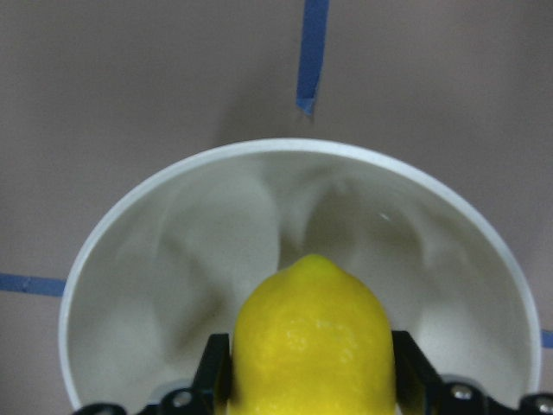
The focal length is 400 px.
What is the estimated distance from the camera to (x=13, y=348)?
8.72 inches

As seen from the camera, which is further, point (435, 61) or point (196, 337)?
point (196, 337)

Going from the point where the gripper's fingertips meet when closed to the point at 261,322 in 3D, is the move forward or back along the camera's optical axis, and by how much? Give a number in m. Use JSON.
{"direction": "back", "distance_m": 0.028}

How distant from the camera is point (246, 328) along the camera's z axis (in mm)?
136

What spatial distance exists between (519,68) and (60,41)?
0.195 m

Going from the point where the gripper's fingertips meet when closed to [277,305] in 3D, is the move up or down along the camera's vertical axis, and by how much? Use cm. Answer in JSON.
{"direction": "up", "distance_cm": 2.5}

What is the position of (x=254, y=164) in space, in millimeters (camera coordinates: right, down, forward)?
(-11, -19, 180)

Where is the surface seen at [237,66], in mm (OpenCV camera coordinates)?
(-18, -60, 172)

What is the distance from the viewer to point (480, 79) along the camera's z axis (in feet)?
0.540

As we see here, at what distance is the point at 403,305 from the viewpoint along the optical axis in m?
0.193

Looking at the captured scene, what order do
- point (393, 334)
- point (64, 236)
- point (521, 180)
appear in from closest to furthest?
point (393, 334), point (521, 180), point (64, 236)

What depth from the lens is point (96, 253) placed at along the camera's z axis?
12.5 cm

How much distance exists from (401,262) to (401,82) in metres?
0.080

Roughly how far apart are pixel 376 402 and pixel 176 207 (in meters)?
0.101

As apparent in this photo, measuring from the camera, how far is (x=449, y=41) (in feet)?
0.531

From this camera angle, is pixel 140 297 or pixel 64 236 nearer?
pixel 140 297

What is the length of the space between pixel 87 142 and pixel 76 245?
5.3 cm

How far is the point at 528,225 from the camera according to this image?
0.585ft

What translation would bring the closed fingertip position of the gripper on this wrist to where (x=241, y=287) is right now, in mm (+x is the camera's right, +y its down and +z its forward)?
(-30, -18, 38)

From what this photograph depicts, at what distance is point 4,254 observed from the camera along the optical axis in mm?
206

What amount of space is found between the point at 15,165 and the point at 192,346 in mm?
121

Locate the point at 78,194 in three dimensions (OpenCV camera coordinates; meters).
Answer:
(-0.097, -0.006, 0.194)

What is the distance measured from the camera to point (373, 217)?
0.183m

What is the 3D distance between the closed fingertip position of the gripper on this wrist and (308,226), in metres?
0.056

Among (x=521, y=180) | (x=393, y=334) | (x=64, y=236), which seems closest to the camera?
(x=393, y=334)

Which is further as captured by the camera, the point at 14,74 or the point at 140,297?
the point at 14,74

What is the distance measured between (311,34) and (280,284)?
0.337 ft
